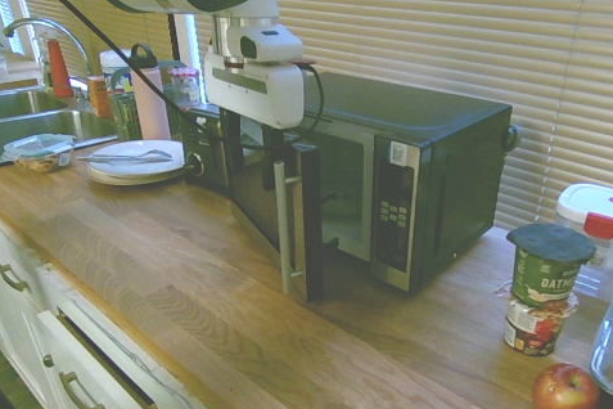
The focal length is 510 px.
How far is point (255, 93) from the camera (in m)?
0.643
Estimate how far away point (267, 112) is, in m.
0.633
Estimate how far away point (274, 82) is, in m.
0.596
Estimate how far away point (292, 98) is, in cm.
61.3
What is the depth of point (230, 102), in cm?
69.8
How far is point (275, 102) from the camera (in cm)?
60.7
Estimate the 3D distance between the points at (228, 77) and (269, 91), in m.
0.106
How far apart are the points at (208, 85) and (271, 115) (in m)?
0.166
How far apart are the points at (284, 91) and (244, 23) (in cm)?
9.4
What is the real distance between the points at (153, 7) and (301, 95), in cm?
18.9
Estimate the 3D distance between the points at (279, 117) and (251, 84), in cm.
7.4
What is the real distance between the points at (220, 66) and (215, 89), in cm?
4.0
